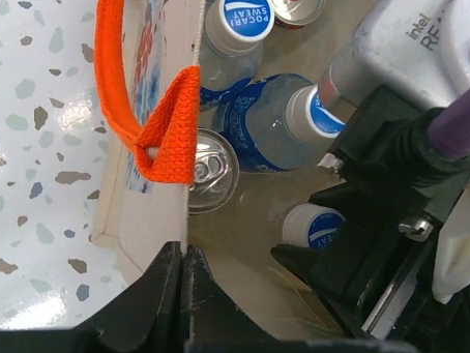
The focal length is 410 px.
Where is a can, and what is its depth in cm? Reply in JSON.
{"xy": [216, 165], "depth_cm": 25.8}
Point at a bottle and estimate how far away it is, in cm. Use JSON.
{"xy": [278, 128], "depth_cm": 23.8}
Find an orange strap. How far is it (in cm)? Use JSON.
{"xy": [180, 114], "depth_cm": 13.2}
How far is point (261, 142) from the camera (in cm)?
24.9
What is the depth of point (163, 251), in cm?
13.2
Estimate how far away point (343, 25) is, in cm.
31.7
